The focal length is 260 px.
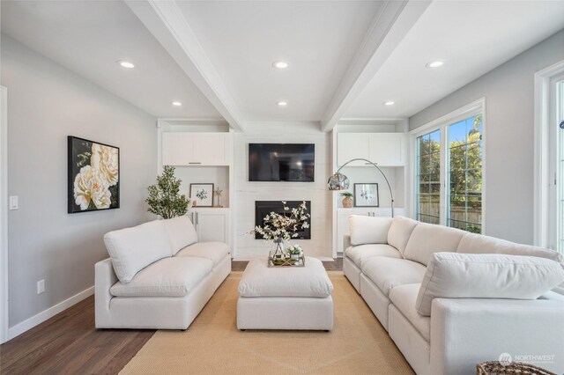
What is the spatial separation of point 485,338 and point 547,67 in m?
2.37

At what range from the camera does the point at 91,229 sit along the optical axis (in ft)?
10.3

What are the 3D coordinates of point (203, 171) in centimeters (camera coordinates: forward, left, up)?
(505, 155, 32)

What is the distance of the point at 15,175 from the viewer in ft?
7.38

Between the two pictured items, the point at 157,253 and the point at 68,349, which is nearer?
the point at 68,349

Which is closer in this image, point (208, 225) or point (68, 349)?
point (68, 349)

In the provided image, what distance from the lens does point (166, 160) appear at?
4.75 m

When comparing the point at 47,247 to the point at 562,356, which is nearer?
the point at 562,356

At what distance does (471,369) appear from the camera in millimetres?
1403

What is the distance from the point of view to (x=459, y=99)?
340 cm

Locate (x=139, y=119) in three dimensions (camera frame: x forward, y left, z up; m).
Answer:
(4.19, 2.31, 1.11)

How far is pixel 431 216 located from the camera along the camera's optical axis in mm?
4223

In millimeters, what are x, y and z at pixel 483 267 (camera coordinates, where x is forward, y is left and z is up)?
(1474, -1151, -456)

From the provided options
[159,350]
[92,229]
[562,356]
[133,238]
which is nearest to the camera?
[562,356]

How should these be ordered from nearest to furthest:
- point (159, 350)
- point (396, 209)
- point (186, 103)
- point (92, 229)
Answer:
point (159, 350), point (92, 229), point (186, 103), point (396, 209)

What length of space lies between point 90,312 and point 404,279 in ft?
10.2

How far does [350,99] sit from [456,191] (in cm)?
201

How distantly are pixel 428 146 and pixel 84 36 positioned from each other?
470 centimetres

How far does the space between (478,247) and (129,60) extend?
11.8 ft

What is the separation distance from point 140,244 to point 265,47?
87.6 inches

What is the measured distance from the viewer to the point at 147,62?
2.63m

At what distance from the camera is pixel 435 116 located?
13.0 ft

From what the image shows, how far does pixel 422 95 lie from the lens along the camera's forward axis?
12.0ft
